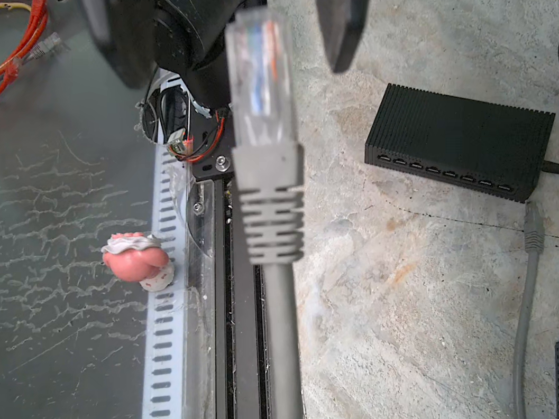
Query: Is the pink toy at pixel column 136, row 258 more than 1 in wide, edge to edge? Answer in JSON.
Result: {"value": true}
